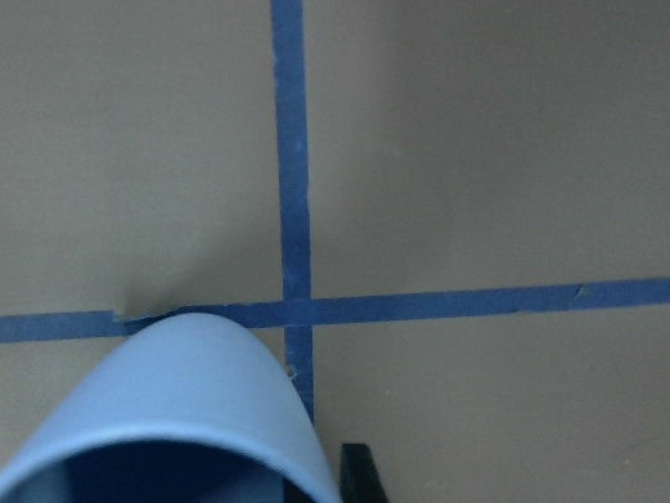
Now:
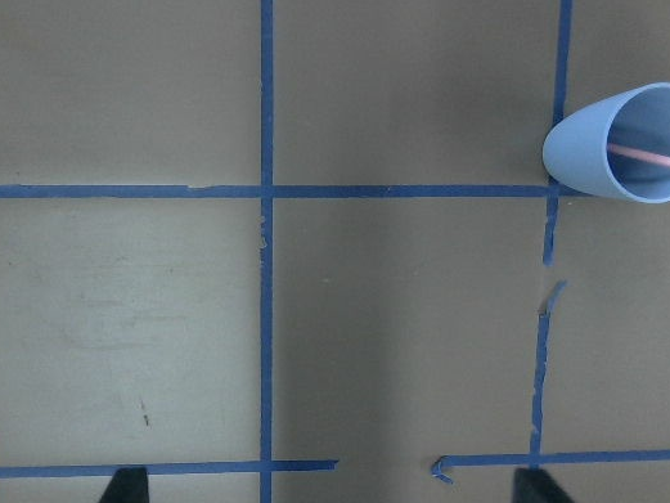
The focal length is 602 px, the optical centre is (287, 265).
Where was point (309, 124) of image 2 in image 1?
[382, 175]
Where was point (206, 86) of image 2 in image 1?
[153, 114]
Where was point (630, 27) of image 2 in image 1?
out of view
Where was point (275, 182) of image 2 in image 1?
[317, 296]
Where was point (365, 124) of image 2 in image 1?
[505, 165]
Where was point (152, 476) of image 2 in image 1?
out of view
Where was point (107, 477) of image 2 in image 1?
out of view
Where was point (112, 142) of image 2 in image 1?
out of view
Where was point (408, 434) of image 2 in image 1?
out of view
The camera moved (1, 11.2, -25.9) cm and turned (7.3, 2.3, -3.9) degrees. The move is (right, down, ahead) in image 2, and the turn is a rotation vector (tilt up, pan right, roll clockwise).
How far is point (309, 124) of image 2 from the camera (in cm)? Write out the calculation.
Match in image 1: (382, 175)
Lens distortion: small
With the camera's turn undone = (382, 175) rotated by (-7.3, -2.3, 3.9) degrees = (360, 258)
Shift in y = 258 − 124 = 134 px
Pixels from centre = 258 − 265 = -7 px
Depth = (focal length × move down − pixels from centre × move ahead) / shift = (602 × 11.2 − (-7) × (-25.9)) / 134 = (6742.4 − 181.3) / 134 = 6561.1 / 134 = 49.0 cm
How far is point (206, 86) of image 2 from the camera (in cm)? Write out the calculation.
Match in image 1: (153, 114)
Lens distortion: small
With the camera's turn undone = (153, 114) rotated by (-7.3, -2.3, 3.9) degrees = (139, 183)
Shift in y = 183 − 86 = 97 px
Pixels from centre = 183 − 265 = -82 px
Depth = (focal length × move down − pixels from centre × move ahead) / shift = (602 × 11.2 − (-82) × (-25.9)) / 97 = (6742.4 − 2123.8) / 97 = 4618.6 / 97 = 47.6 cm
